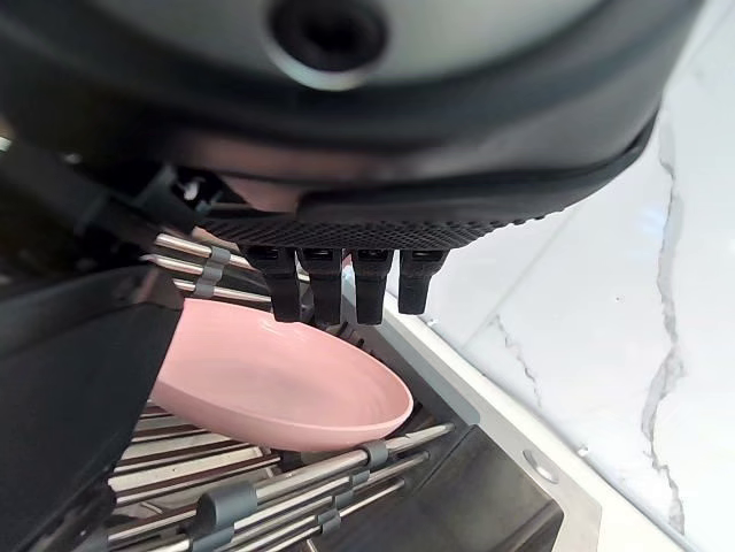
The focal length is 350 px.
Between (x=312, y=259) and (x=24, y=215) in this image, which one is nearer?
(x=24, y=215)

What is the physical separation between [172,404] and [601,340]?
37.9cm

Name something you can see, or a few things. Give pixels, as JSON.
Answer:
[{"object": "plate", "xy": [275, 392]}]

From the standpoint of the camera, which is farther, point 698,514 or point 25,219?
point 698,514

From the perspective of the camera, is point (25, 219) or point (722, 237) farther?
point (722, 237)

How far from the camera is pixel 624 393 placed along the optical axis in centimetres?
33.2

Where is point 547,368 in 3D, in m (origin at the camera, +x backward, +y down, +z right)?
(-0.377, 0.086, 0.198)

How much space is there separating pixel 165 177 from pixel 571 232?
16.33 inches

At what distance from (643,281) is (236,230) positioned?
0.391m

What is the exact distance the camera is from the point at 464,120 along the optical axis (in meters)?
0.050

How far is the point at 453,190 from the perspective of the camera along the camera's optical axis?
0.064 meters

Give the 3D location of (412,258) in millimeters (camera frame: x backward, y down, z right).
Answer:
(-120, -11, 16)

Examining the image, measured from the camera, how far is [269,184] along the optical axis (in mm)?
62

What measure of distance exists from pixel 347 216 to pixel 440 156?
2.4cm

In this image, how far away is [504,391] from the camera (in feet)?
1.317

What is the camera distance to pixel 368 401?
0.843 feet

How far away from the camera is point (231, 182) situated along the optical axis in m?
0.060

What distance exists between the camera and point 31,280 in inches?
1.87
